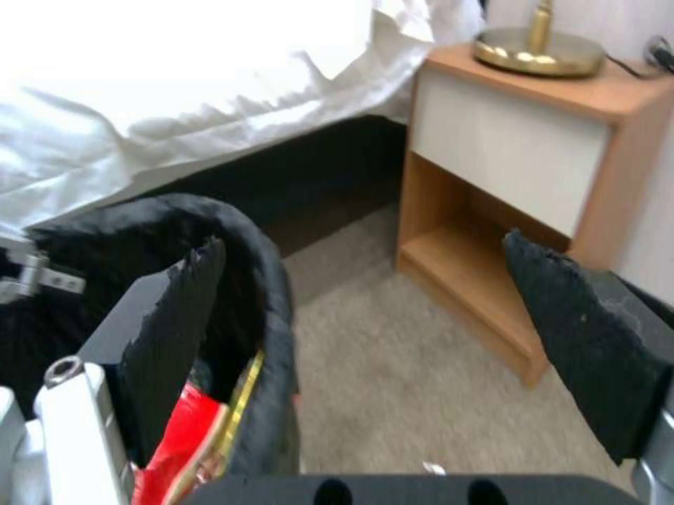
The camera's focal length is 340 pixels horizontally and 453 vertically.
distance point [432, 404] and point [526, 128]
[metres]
0.431
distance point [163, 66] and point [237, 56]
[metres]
0.114
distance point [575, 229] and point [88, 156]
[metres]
0.746
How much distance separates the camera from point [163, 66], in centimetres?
49.0
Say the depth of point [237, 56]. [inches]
21.7
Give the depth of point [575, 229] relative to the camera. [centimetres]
56.6
